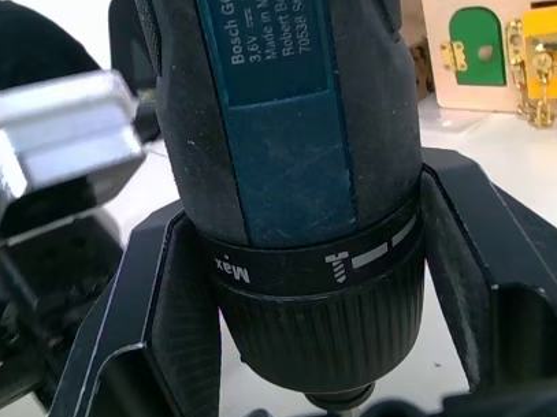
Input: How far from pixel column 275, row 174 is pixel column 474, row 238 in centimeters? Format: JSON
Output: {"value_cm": 2.5}
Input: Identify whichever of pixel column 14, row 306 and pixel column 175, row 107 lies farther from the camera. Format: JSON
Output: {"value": "pixel column 14, row 306"}
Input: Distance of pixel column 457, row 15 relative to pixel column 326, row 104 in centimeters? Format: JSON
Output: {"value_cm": 44.9}
